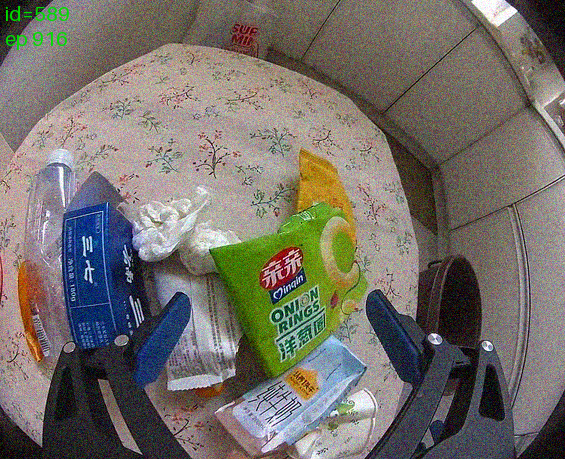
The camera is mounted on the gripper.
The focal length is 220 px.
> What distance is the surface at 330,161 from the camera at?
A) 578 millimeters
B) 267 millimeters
B
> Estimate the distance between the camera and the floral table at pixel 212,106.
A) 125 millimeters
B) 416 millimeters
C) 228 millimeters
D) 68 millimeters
C
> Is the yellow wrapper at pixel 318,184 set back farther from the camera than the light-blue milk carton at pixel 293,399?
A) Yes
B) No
A
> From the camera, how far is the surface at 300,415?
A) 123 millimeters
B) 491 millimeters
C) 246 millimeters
A
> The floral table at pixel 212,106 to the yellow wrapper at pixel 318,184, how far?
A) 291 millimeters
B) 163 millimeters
B
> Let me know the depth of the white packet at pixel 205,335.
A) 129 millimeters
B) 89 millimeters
A
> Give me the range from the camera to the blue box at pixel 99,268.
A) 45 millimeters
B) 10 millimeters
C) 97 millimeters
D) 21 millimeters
C
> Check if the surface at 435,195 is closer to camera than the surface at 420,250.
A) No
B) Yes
A
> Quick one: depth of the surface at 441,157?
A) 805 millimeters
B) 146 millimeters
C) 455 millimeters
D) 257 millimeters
A
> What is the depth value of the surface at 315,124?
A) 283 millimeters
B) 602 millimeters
A
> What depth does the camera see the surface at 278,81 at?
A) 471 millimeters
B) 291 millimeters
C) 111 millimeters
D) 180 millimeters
B
